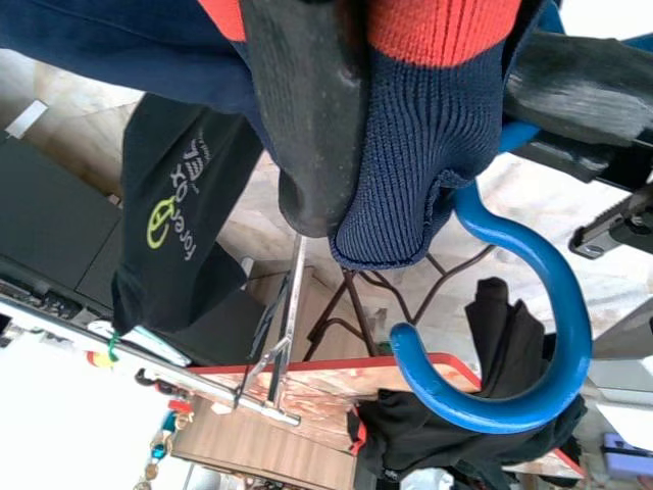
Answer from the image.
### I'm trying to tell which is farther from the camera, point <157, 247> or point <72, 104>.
point <72, 104>

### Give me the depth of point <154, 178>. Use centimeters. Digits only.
58.2

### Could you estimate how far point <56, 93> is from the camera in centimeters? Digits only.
123.9

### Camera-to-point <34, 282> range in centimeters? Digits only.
115.7

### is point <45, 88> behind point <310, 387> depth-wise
Yes.

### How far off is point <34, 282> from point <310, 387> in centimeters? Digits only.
86.4

